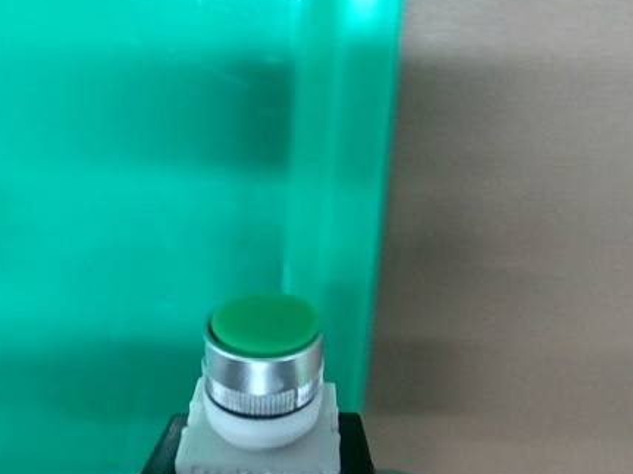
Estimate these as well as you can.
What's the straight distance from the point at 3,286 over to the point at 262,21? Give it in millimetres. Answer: 122
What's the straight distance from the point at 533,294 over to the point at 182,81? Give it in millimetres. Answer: 128
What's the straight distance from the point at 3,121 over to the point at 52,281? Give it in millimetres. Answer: 53
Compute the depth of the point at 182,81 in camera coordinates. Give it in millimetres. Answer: 163
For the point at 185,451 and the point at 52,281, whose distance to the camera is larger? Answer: point at 52,281
